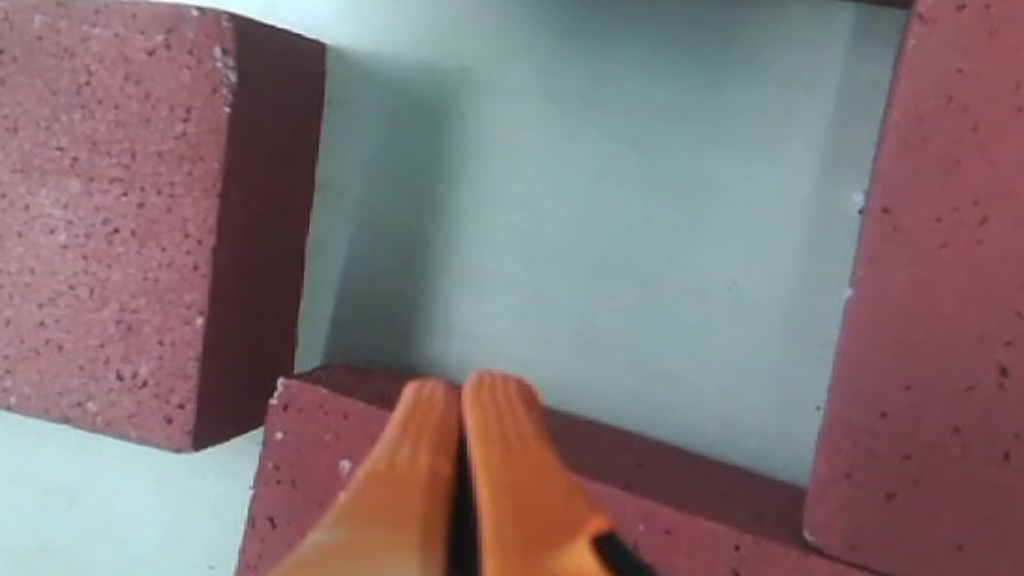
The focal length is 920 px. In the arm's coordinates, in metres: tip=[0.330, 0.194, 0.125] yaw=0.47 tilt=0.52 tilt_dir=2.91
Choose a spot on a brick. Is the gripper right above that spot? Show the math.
Brick: pixel (94, 166)
Spot straight below the gripper: (664, 307)
Offset right in the picture ~ -0.147 m
Offset up in the picture ~ 0.035 m
Picture right, in the arm's axes = (cos(yaw), sin(yaw)) = (cos(0.47), sin(0.47)) = (0.892, 0.453)
Picture up, in the arm's axes = (-sin(yaw), cos(yaw)) = (-0.453, 0.892)
Move = offset right * picture right + offset up * picture up = -0.147 * (0.892, 0.453) + 0.035 * (-0.453, 0.892) = (-0.147, -0.035) m
Goal = tip + move = (0.330, 0.194) + (-0.147, -0.035) = (0.183, 0.159) m
Length of the move = sqrt((-0.147)**2 + (-0.035)**2) = 0.151 m
Lined up (within 0.02 m)? 0.151 >= 0.02, so no
